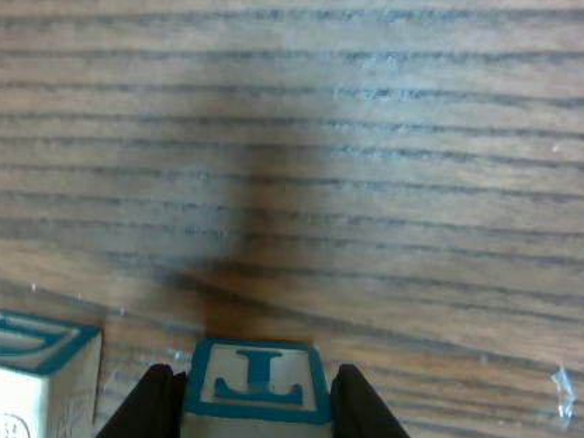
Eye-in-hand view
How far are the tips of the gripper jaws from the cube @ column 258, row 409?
0.7 inches
